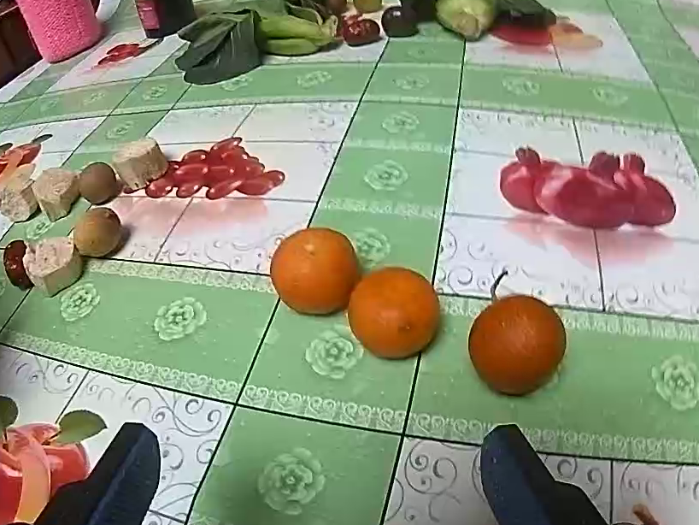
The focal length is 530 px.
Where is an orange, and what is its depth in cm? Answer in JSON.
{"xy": [396, 310], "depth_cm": 16.8}
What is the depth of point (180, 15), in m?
0.465
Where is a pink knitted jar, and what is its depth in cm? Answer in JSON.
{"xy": [63, 25], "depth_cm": 47.6}
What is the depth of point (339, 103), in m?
0.307
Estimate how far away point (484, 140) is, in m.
0.260
